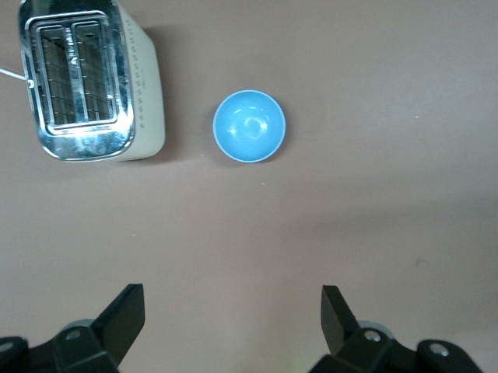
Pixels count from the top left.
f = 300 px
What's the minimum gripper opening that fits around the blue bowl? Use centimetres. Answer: 13.8
